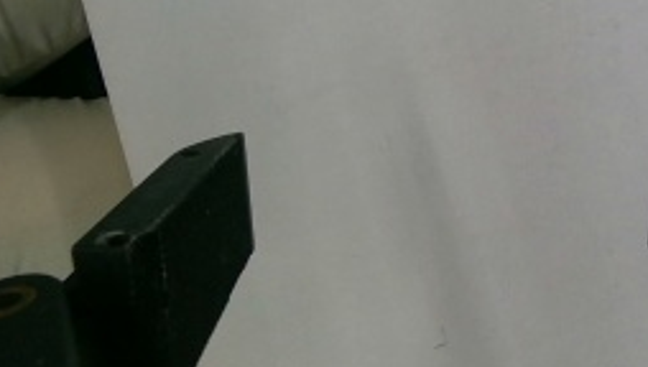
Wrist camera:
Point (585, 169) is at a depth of 21.3 centimetres.
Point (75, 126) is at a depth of 40.5 centimetres.
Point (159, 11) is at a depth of 24.1 centimetres.
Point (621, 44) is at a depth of 21.1 centimetres.
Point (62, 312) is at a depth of 6.9 centimetres.
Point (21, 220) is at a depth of 37.7 centimetres.
